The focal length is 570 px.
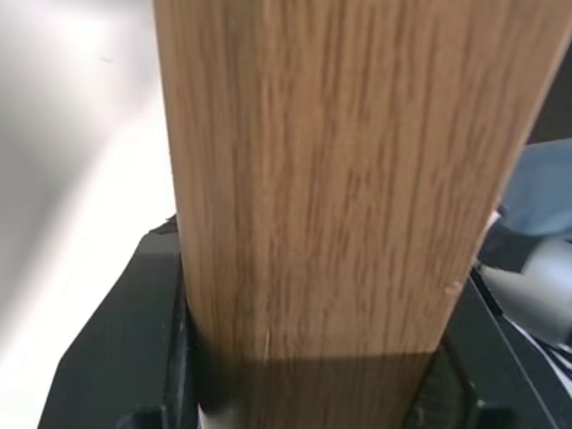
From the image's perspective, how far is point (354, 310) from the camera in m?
0.06

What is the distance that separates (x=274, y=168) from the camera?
5.1 centimetres

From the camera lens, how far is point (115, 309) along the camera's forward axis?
0.222 ft

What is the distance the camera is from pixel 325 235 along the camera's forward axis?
0.06m

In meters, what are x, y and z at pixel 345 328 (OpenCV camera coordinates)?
(0.006, 0.012, 0.063)

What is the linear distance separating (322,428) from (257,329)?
0.02m

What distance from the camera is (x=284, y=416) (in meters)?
0.07

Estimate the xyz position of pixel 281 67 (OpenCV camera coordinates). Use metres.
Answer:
(0.000, -0.012, 0.047)

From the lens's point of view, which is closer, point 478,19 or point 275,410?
point 478,19

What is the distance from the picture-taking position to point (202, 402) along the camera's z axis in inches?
3.13

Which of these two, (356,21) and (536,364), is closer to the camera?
(356,21)

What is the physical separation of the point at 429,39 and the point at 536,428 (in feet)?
0.13

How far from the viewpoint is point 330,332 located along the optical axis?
6.3 cm

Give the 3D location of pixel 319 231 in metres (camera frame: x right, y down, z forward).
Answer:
(0.003, 0.002, 0.055)

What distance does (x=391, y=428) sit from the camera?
7.7 cm

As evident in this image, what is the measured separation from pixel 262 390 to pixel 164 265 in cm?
2.0

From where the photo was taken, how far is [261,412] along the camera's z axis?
7.3 centimetres

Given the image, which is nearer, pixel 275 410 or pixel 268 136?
pixel 268 136

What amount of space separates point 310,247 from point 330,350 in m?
0.01

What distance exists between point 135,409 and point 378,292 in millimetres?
27
